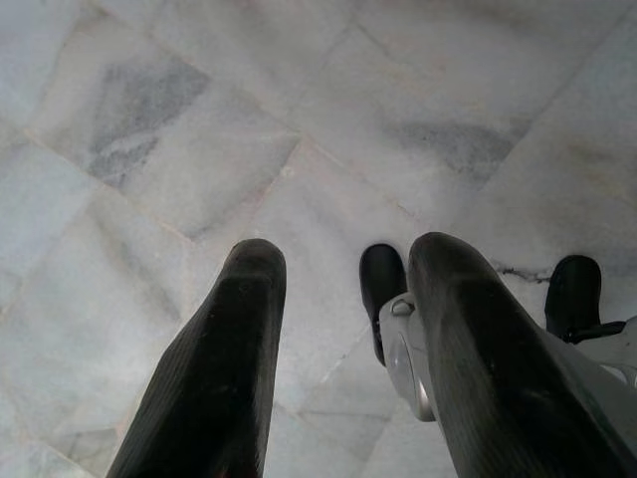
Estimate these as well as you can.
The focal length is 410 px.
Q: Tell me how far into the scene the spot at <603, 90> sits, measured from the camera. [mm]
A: About 603 mm.
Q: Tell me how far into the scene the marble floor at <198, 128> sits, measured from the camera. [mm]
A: About 660 mm.
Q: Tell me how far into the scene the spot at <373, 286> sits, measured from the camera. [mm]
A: About 609 mm.
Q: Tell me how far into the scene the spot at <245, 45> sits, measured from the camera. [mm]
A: About 647 mm.
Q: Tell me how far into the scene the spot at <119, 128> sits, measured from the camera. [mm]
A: About 673 mm.
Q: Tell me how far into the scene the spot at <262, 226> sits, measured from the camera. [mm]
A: About 656 mm.
